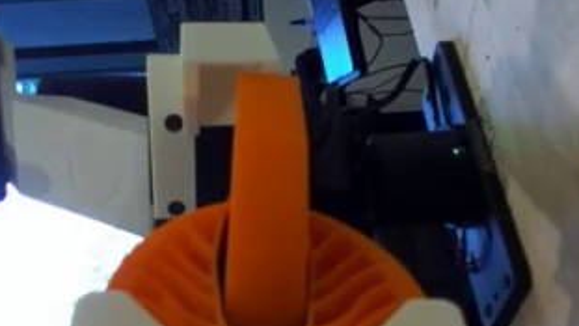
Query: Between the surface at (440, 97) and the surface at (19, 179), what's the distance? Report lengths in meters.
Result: Around 0.296 meters
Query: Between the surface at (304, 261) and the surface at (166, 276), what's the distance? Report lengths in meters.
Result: Around 0.028 meters
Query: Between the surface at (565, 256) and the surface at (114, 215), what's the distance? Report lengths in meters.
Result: Around 0.217 meters
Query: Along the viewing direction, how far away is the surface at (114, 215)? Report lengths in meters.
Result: Around 0.318 meters
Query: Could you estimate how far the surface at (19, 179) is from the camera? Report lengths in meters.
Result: Around 0.330 meters
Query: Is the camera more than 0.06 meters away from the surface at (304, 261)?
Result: Yes
